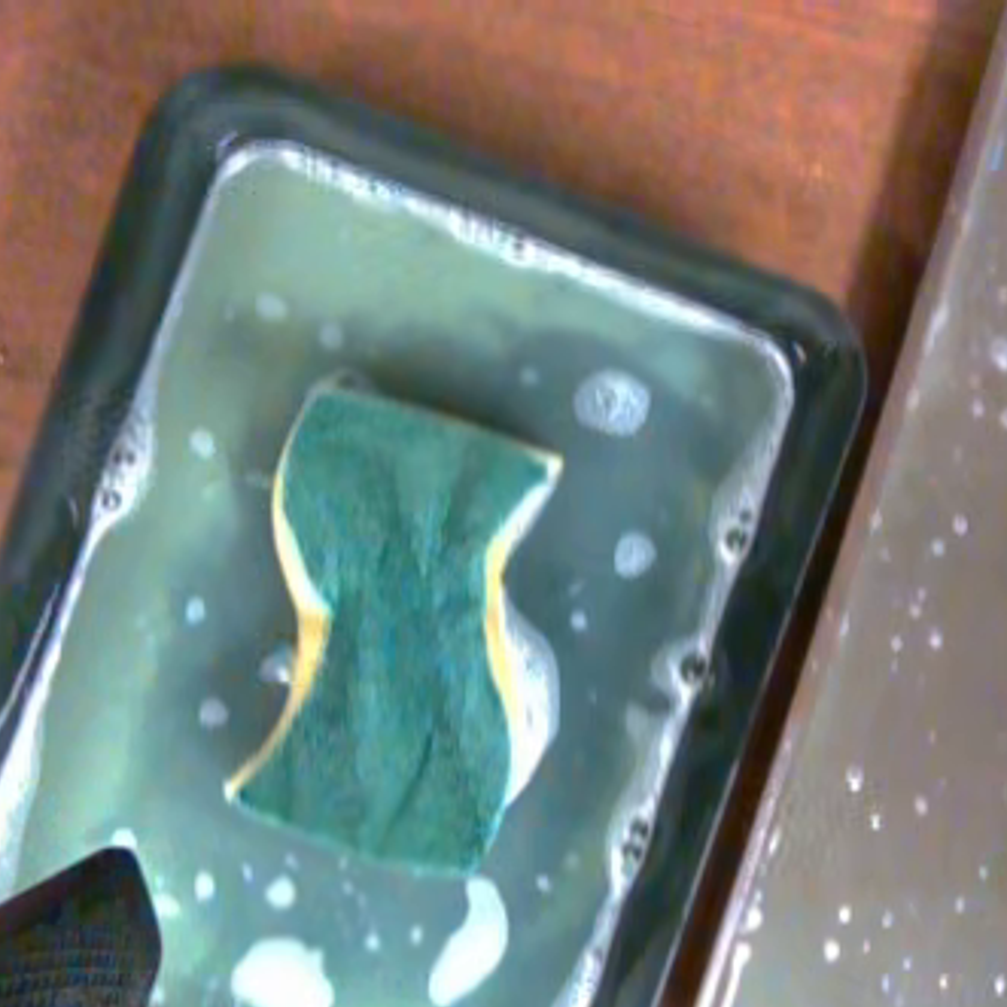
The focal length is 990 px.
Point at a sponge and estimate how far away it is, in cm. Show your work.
Pixel: (412, 491)
Opposite edges: (359, 851), (428, 412)
Size in pixels = √((428 - 359)² + (851 - 412)²) = 444 px
True size ≈ 11.5 cm
Distance from the camera = focal length · true size / size in pixels = 990 · 11.5 / 444 = 25.6 cm
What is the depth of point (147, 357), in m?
0.263
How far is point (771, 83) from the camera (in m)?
0.299
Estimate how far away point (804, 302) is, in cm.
29.2
